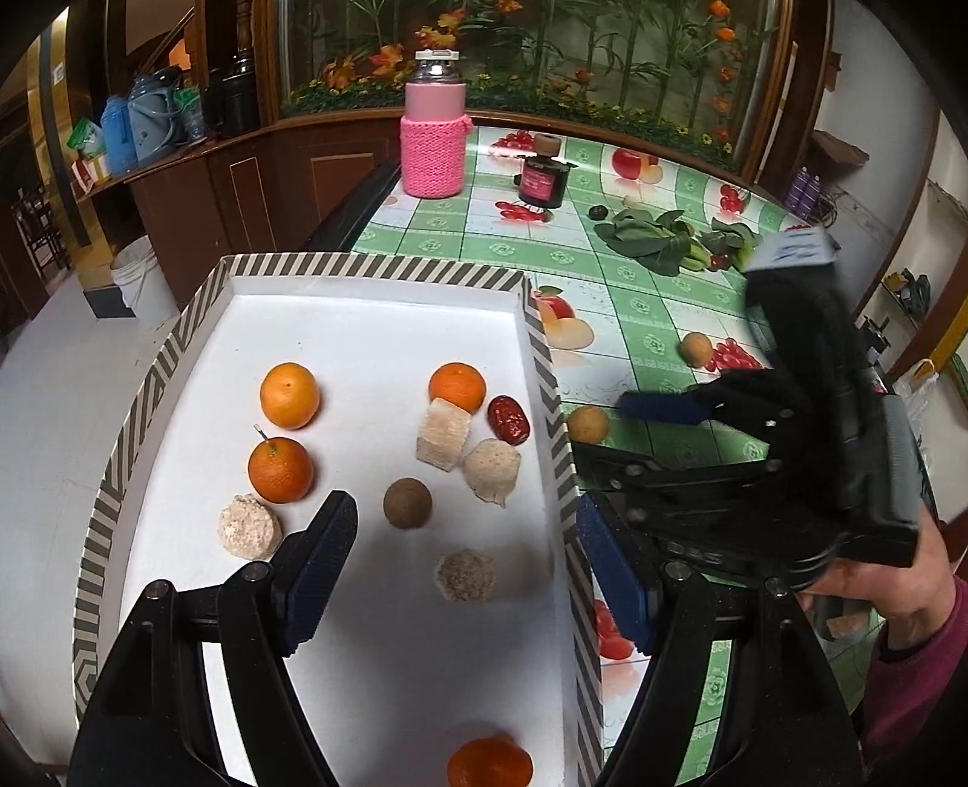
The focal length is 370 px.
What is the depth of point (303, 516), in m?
0.161
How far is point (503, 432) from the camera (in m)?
0.196
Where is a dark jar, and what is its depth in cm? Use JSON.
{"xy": [542, 179], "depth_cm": 38.3}
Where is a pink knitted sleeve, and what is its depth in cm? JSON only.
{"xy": [433, 140], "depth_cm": 33.9}
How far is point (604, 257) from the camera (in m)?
0.348
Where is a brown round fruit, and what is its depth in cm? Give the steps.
Pixel: (407, 503)
Opposite edges: (407, 477), (407, 530)
Size in the image = 530 - 477 = 53 px
Real size ≈ 2.4 cm
Distance = focal length * real size / size in the image = 370 * 2.4 / 53 = 16.8 cm
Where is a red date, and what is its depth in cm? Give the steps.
Pixel: (509, 419)
Opposite edges: (496, 397), (519, 444)
Size in the image = sqrt((519 - 496)^2 + (444 - 397)^2) = 52 px
Real size ≈ 2.9 cm
Distance = focal length * real size / size in the image = 370 * 2.9 / 52 = 20.6 cm
